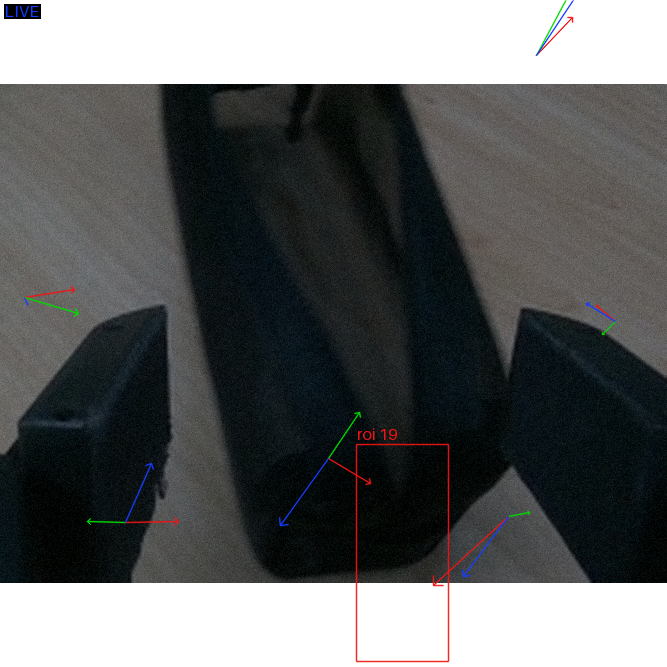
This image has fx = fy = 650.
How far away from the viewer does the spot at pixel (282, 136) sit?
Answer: approx. 29.0 cm
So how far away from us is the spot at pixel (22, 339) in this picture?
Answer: approx. 21.3 cm
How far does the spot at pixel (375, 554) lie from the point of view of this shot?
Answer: approx. 16.4 cm
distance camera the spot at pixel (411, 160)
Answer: approx. 17.4 cm
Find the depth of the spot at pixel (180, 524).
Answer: approx. 18.3 cm
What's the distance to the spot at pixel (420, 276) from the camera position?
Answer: approx. 15.4 cm
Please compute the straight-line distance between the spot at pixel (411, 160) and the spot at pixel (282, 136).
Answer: approx. 13.0 cm
